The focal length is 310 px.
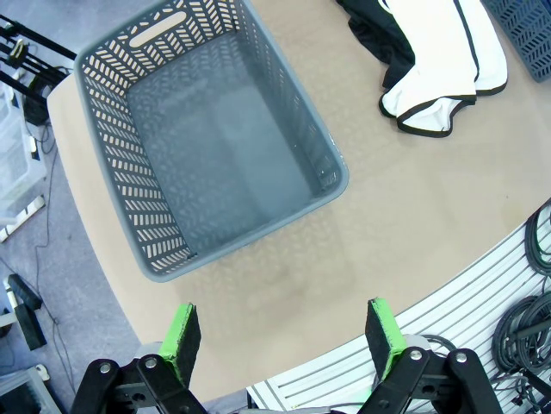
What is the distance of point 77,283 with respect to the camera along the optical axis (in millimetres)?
1349

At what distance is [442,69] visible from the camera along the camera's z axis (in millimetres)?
341

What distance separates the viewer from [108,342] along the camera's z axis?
1331 mm

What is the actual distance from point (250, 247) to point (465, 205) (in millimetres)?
310

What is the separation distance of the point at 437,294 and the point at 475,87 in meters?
0.376

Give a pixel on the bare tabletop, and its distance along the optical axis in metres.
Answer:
[430, 216], 0.392 metres

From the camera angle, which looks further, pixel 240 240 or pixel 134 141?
pixel 134 141

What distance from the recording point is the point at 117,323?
133.1 centimetres

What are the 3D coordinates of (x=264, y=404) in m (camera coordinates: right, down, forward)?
(-0.018, 0.392, 0.540)

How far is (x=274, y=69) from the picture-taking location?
1.081 feet

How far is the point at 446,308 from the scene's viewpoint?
0.520 meters

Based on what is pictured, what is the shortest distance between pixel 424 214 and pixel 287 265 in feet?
0.655

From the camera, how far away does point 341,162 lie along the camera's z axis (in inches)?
10.82

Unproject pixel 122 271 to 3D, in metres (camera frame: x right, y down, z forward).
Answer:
(-0.224, 0.093, 0.419)

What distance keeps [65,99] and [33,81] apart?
154.6cm

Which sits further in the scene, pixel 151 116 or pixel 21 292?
pixel 21 292

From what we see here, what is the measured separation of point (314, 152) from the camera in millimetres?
344

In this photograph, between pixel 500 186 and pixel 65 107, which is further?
pixel 65 107
